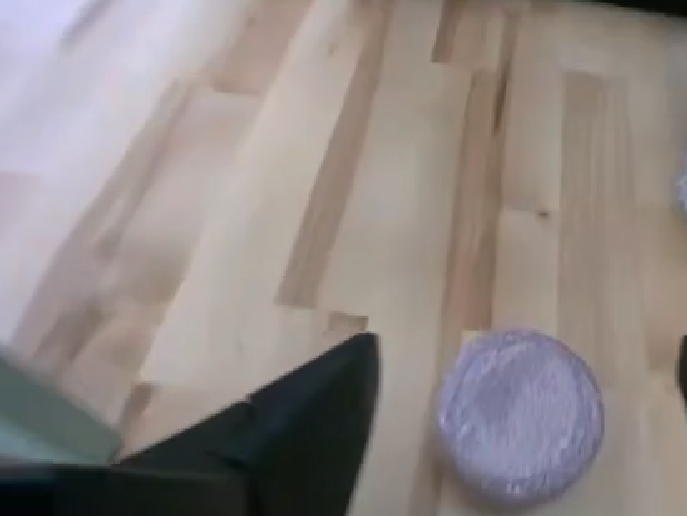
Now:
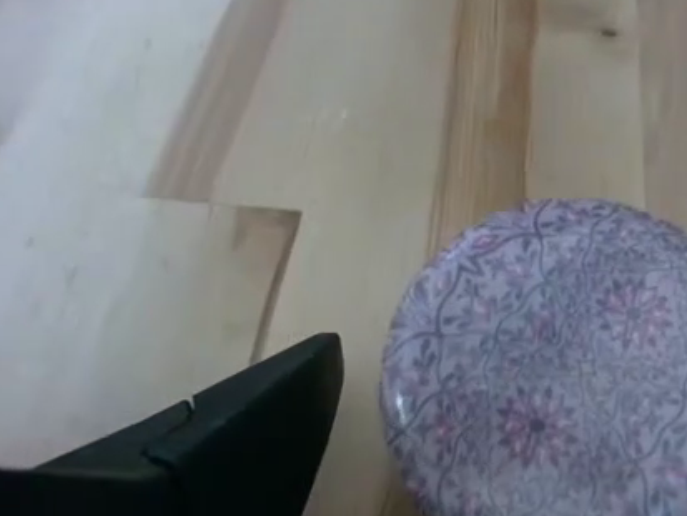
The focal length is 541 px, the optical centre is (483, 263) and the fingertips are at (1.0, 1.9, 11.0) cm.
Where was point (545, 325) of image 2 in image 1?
[506, 386]
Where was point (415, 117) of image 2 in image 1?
[431, 260]
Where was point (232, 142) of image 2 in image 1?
[325, 270]
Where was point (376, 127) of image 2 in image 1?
[409, 265]
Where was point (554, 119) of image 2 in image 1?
[509, 266]
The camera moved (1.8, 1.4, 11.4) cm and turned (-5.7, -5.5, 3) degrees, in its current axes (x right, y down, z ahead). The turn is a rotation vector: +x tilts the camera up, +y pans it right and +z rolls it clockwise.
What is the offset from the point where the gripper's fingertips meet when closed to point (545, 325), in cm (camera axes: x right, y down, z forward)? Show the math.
Same point in image 1: (506, 386)
Lens distortion: small, but the point shifts too little to triangulate reliably
Depth by eye ≈ 8.1 cm
Right of the camera = (x - centre x) * depth / focal length = (545 - 483) * 8.1 / 541 = 0.9 cm
Down from the camera = (y - centre y) * depth / focal length = (325 - 263) * 8.1 / 541 = 0.9 cm
From the fingertips = (right, down, depth) - fingertips = (0.9, 0.9, 8.1) - (1.0, 1.9, 11.0) = (-0.1, -1.0, -2.9) cm
Would the fingertips close on that exact spot? no
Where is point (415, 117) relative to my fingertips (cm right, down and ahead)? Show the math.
Same point in image 1: (431, 260)
Lens distortion: small
Corrected for the turn = (431, 260) rotated by (5.7, 5.5, -3) degrees = (481, 207)
Disparity in y = 207 - 117 = 90 px
Pixels from centre = 207 - 263 = -56 px
Depth = (focal length * move down - pixels from centre * move ahead) / disparity = (541 * 1.4 - (-56) * 11.4) / 90 = (757.4 - (-638.4)) / 90 = 1395.8 / 90 = 15.5 cm
Right of the camera = (x - centre x) * depth / focal length = (415 - 483) * 15.5 / 541 = -1.9 cm
Down from the camera = (y - centre y) * depth / focal length = (117 - 263) * 15.5 / 541 = -4.2 cm
From the fingertips = (right, down, depth) - fingertips = (-1.9, -4.2, 15.5) - (1.0, 1.9, 11.0) = (-2.9, -6.1, 4.5) cm
Would the fingertips close on that exact spot? no
